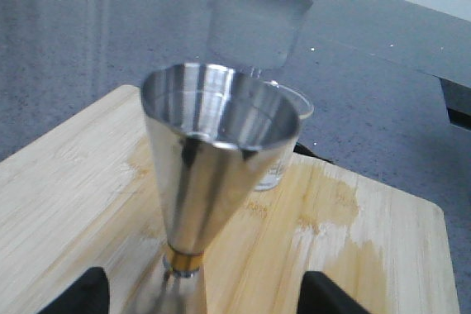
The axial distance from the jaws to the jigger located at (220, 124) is 4 centimeters.
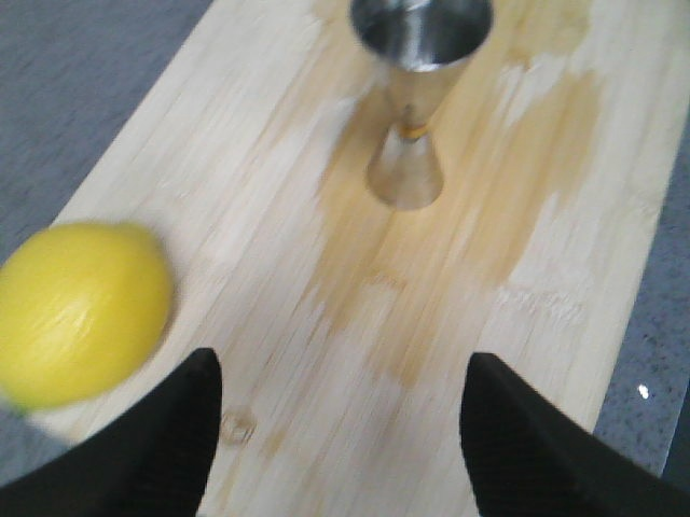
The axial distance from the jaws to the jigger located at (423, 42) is 10 centimeters.
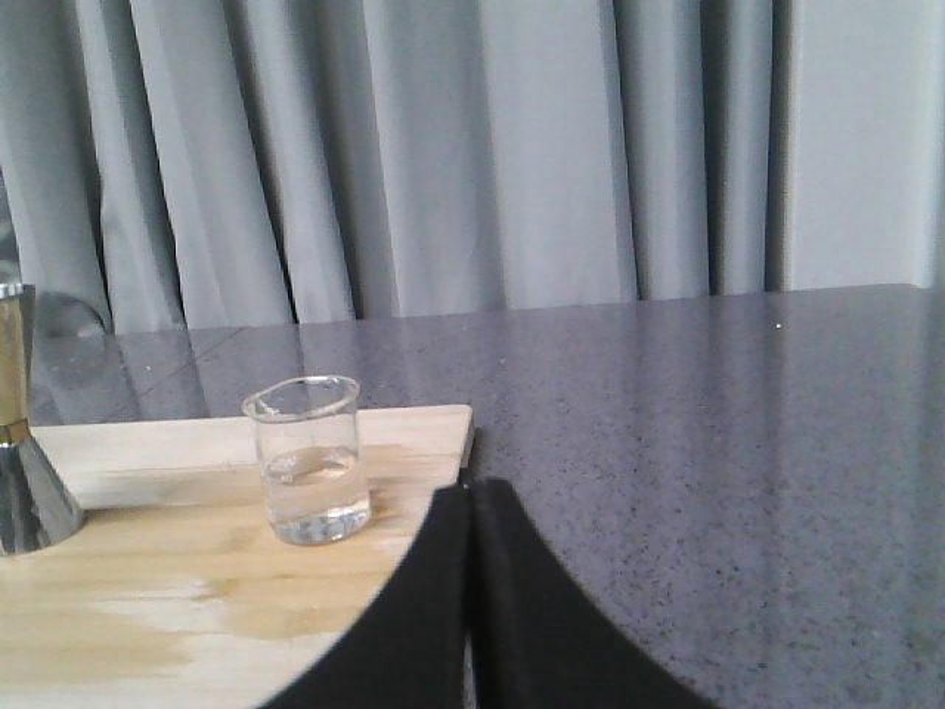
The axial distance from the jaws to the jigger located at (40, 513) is 18 centimeters.
